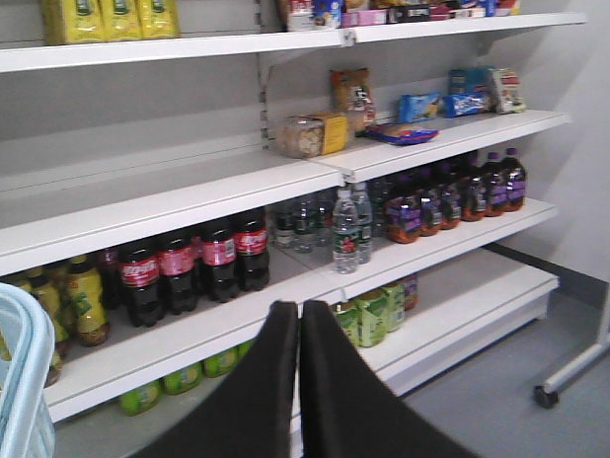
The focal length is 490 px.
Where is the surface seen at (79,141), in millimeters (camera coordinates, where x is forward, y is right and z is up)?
(1082, -501, 195)

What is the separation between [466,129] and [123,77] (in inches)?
36.36

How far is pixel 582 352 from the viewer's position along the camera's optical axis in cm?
148.8

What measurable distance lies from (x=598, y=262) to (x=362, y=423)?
199.0 cm

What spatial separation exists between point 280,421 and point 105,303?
112.2cm

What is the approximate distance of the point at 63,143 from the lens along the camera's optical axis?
3.496ft

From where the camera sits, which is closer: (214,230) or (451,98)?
(214,230)

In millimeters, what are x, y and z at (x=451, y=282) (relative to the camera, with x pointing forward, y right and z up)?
(1696, 503, -185)

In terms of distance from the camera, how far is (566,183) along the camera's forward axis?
5.844 ft

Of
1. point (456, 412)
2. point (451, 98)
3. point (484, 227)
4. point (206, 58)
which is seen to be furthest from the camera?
point (451, 98)

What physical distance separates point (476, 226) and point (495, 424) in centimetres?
55.7

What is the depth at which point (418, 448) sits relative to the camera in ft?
0.205

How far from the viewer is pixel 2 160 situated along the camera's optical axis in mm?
1011

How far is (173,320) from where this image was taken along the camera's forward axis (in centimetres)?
110.2

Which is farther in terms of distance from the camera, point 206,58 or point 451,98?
point 451,98

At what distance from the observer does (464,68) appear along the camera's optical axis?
1.697 meters

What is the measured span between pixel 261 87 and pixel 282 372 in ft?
4.181

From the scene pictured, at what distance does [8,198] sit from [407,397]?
1.142m

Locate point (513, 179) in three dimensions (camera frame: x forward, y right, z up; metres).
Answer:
(1.536, 0.651, 0.156)

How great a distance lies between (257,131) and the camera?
1.318 m

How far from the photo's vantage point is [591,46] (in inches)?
62.23

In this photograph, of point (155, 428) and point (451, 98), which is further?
point (451, 98)

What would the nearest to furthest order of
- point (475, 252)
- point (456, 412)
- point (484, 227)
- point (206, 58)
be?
point (206, 58)
point (456, 412)
point (484, 227)
point (475, 252)
